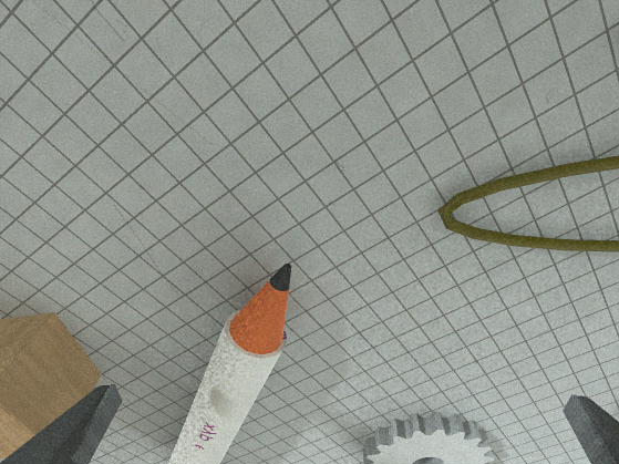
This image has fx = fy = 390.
### How much more forward travel do the fingers need to be level with the gear located at (426, 441)?
2.4 centimeters.

### What forward advance puts the fingertips level with the block located at (29, 379)?
1.0 centimeters.

### Are my fingertips within 2 centimeters of the marker located at (228, 390)? Write 1 for yes and 0 for no.
0

